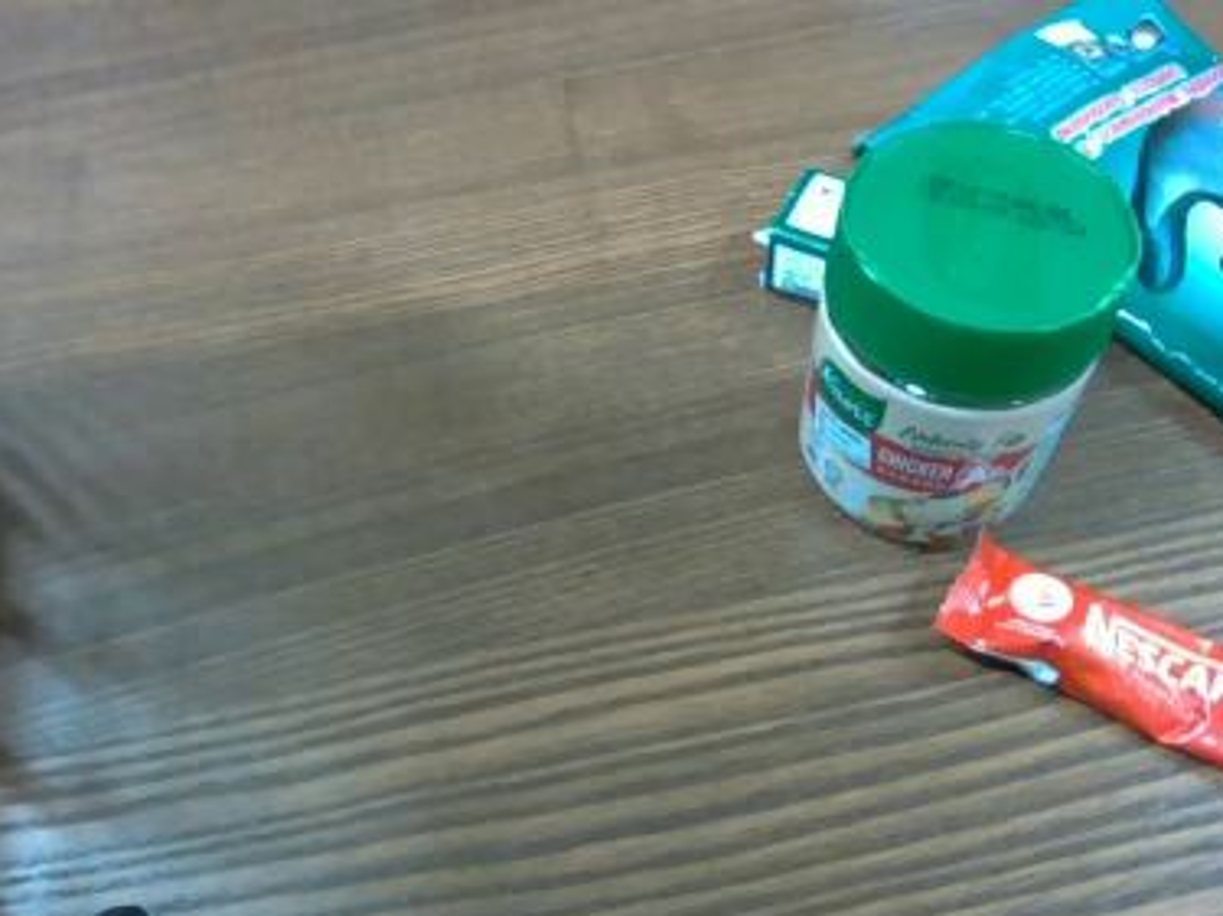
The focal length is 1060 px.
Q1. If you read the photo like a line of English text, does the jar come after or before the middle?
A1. after

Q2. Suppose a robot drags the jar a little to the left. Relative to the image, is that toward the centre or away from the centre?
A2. toward the centre

